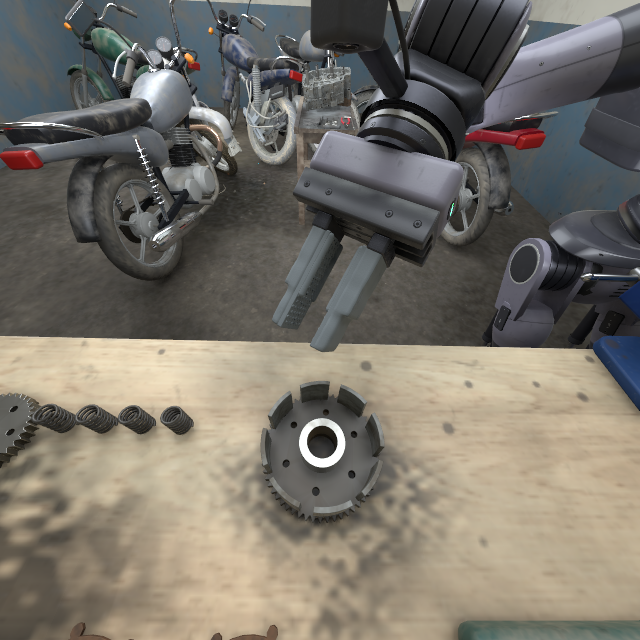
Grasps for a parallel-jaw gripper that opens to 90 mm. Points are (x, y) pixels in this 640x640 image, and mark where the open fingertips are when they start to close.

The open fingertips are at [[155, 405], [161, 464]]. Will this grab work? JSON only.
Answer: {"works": false, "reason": "slips"}

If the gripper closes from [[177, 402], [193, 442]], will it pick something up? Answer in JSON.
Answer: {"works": true}

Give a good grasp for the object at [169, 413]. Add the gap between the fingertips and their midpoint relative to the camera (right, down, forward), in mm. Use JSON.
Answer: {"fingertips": [[162, 443], [198, 406]], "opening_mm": 39, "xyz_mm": [-126, 95, 240]}

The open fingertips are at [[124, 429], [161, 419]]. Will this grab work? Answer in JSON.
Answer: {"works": true}

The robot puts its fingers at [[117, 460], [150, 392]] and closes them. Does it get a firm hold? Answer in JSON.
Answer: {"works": true}

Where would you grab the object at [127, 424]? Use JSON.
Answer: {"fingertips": [[123, 443], [160, 404]]}

